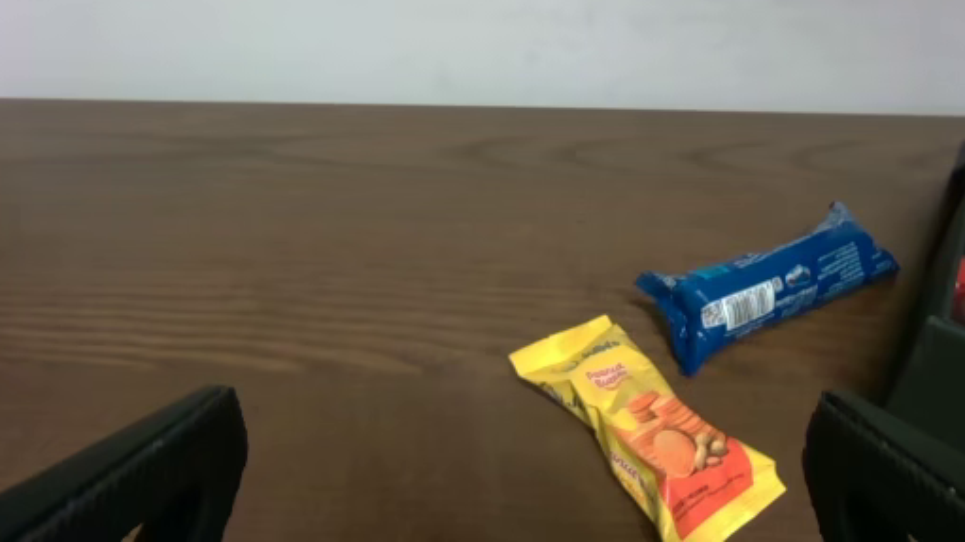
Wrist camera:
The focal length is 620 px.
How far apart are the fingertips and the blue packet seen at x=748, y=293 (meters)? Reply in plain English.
The blue packet seen at x=748, y=293 is located 0.252 m from the end effector's fingertips.

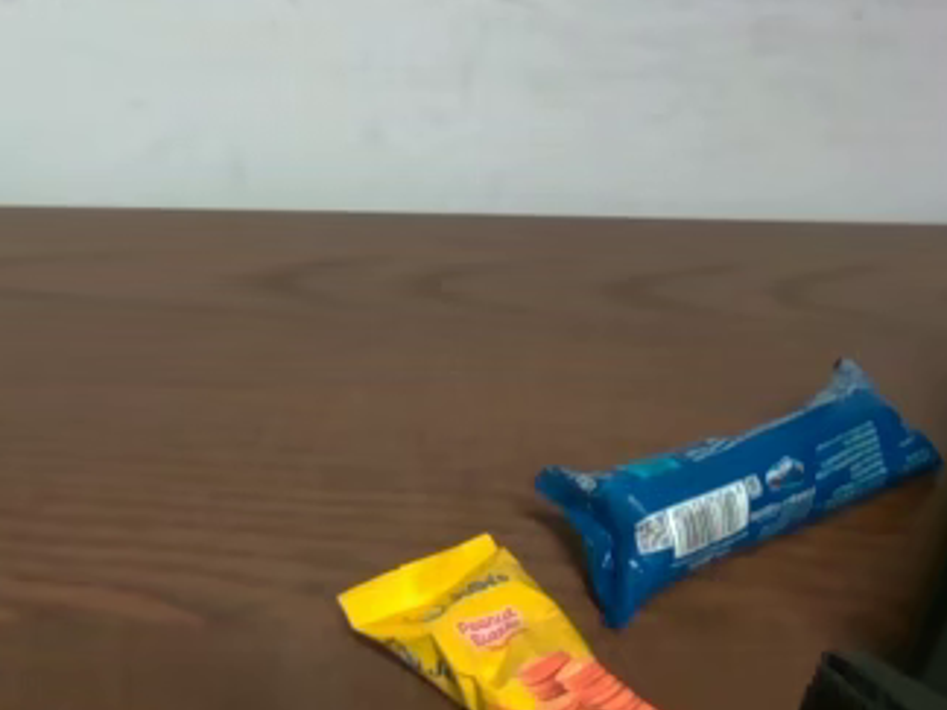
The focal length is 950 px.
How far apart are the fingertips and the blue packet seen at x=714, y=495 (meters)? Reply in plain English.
The blue packet seen at x=714, y=495 is located 0.255 m from the end effector's fingertips.

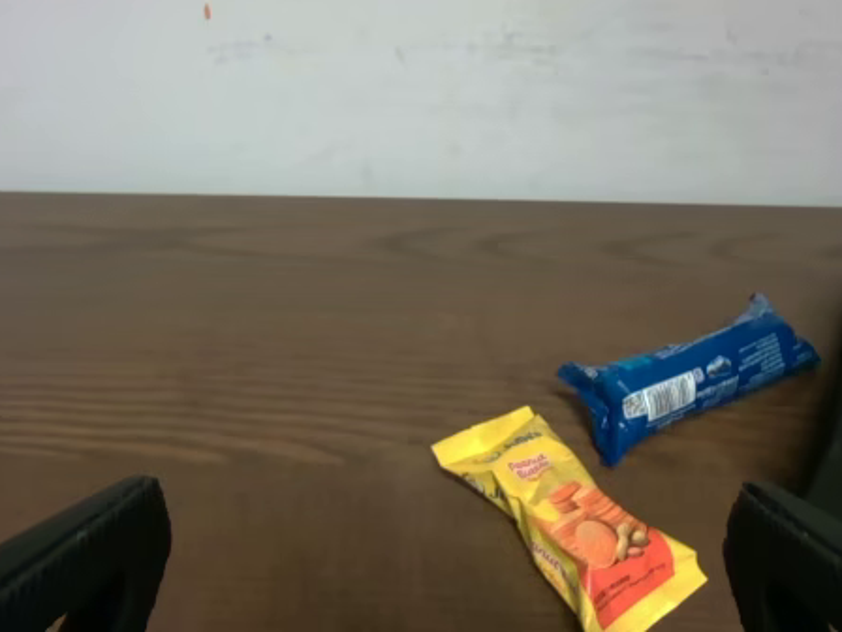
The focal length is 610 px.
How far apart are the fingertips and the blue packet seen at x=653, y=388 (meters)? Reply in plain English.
The blue packet seen at x=653, y=388 is located 0.250 m from the end effector's fingertips.

